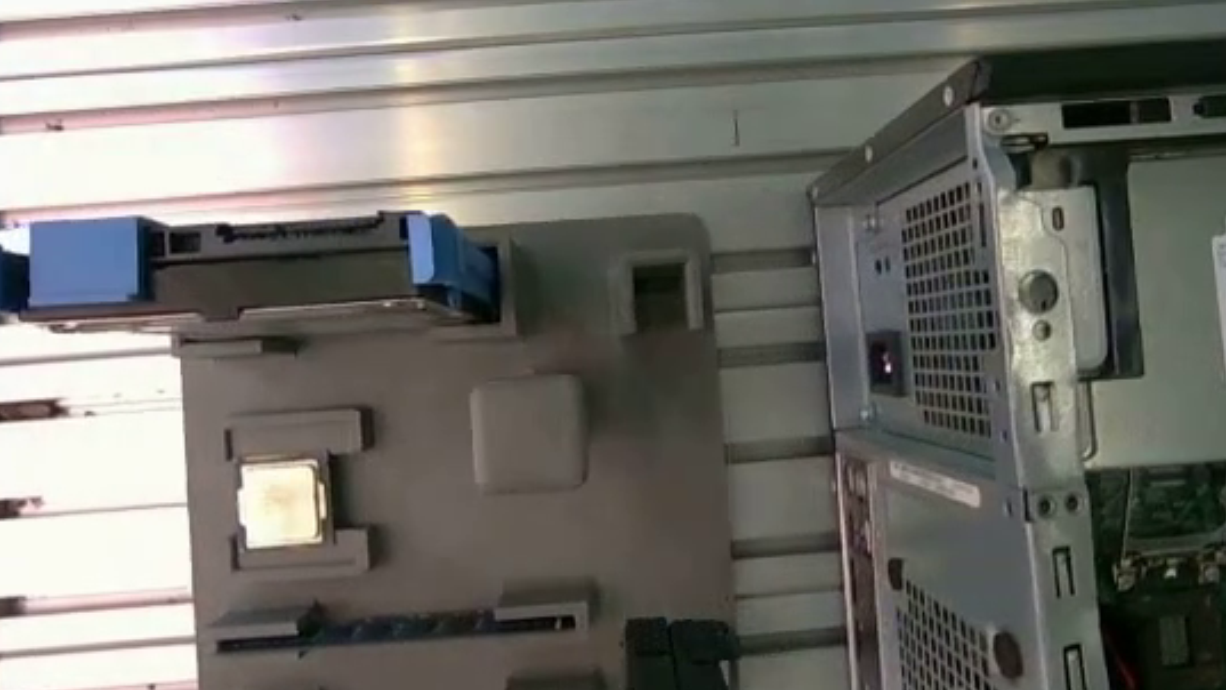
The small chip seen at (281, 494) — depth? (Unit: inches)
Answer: The photo places the small chip seen at (281, 494) at a depth of 13.8 inches.
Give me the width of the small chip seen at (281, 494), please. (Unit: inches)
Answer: Side to side, the width of the small chip seen at (281, 494) is about 1.4 inches.
